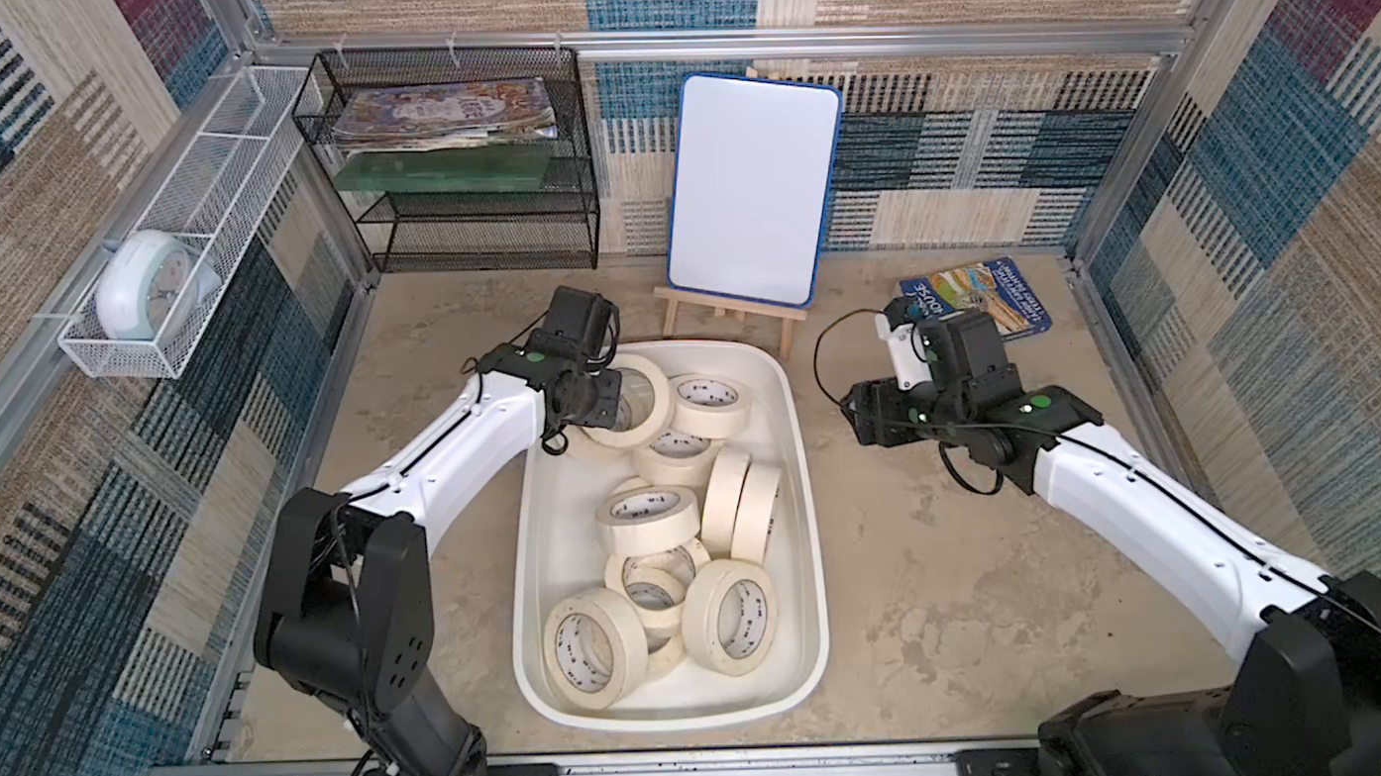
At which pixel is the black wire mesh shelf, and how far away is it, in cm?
(482, 159), 106.0 cm
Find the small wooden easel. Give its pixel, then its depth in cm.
(788, 315), 105.8 cm
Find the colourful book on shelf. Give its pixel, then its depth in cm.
(469, 109), 87.8 cm
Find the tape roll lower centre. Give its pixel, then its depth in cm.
(658, 581), 85.5 cm
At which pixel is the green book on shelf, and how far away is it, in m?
(364, 169), 1.047 m
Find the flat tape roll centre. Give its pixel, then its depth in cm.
(660, 517), 82.0 cm
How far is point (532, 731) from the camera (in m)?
0.794
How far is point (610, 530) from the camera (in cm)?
81.2
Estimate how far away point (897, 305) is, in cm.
77.4
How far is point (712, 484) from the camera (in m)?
0.851
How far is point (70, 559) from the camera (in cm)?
68.3
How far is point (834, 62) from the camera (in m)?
1.021
